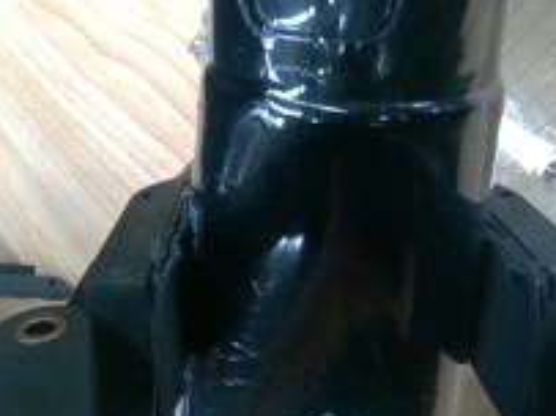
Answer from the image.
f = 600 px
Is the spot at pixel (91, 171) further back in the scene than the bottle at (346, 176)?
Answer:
yep
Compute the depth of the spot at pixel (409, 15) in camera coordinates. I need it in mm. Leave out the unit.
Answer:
66
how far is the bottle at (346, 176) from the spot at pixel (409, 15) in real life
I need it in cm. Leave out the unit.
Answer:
2.0
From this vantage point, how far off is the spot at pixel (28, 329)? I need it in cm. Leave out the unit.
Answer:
6.9
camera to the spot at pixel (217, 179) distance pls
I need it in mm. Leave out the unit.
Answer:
77
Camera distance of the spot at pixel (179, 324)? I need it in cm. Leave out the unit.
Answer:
8.1
